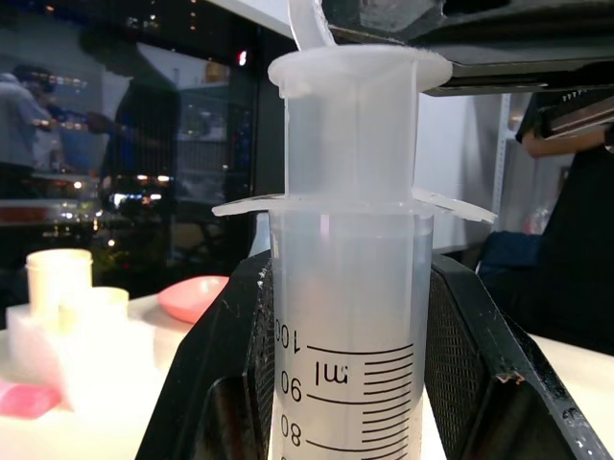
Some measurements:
The camera sees the surface at (x=361, y=288) at a depth of 74 mm.
Of the surface at (x=296, y=442) and the surface at (x=164, y=116), the camera is closer to the surface at (x=296, y=442).
The nearer to the camera, of the surface at (x=400, y=316) and the surface at (x=579, y=171), is the surface at (x=400, y=316).
